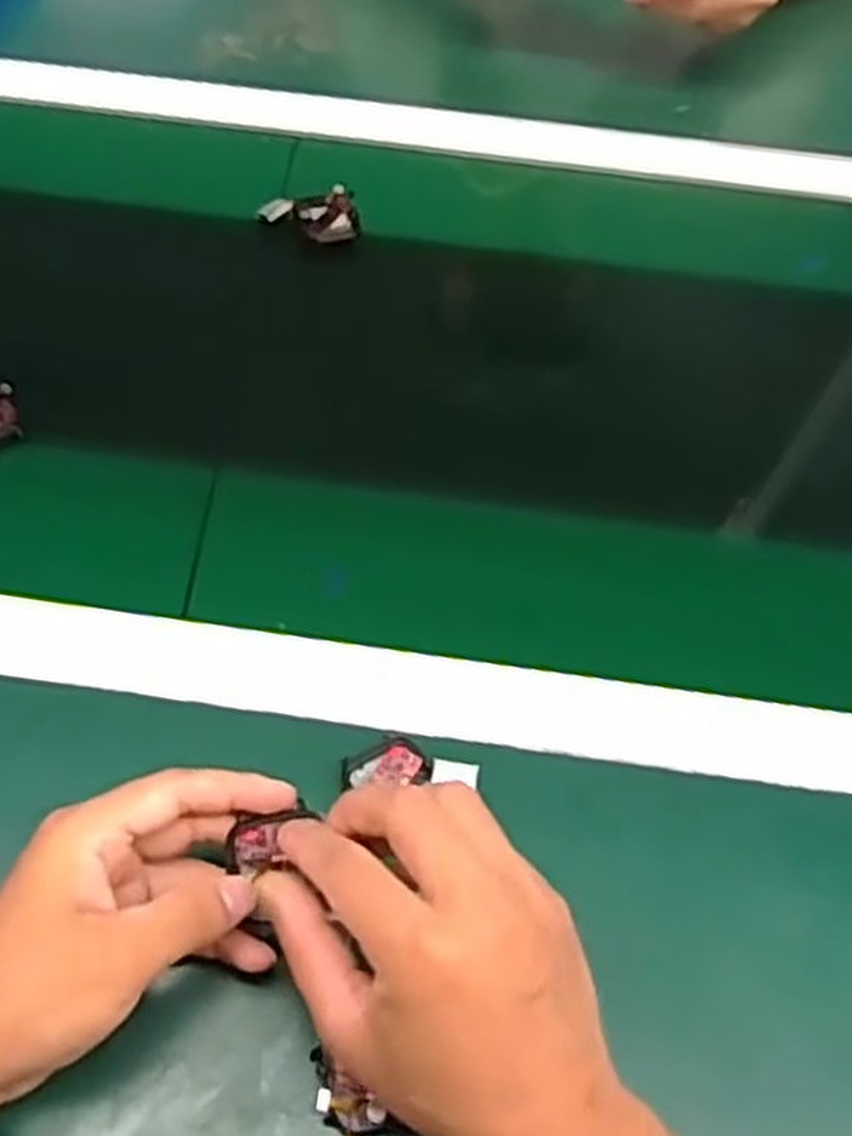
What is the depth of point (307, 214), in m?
0.642
